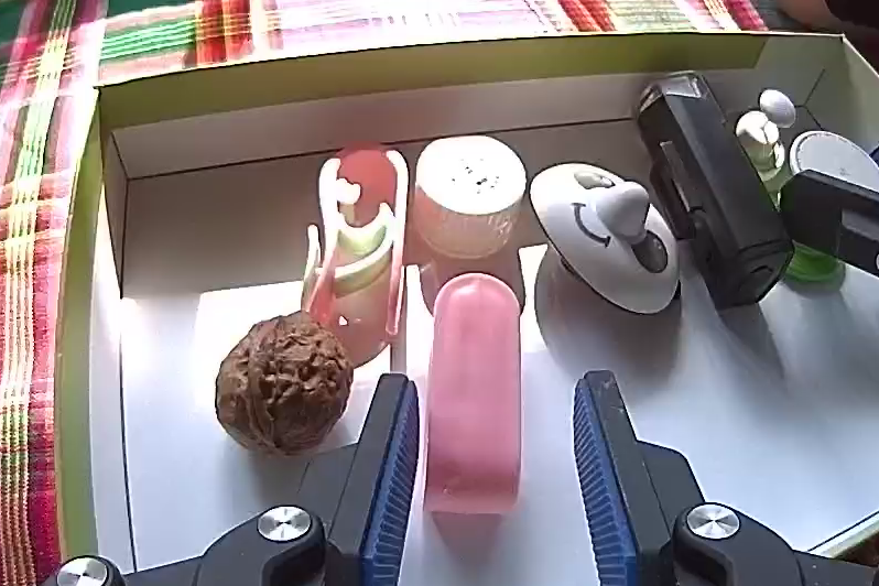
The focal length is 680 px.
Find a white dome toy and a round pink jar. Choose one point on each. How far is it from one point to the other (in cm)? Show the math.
White dome toy: pixel (606, 243), depth ≈ 15.6 cm
Round pink jar: pixel (468, 205), depth ≈ 16.2 cm
Difference in the image plane ≈ 3.3 cm
Depth difference = 16.2 - 15.6 = 0.6 cm
Straight-line distance = sqrt(difference in the image plane^2 + depth difference^2) = sqrt(3.3^2 + 0.6^2) = 3.4 cm
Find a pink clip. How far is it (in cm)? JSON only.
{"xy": [364, 243], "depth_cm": 15.2}
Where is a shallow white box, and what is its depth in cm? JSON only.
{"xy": [143, 144], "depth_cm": 16.5}
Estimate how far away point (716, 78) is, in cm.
21.4
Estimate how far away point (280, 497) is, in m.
0.128
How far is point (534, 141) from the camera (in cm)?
20.4
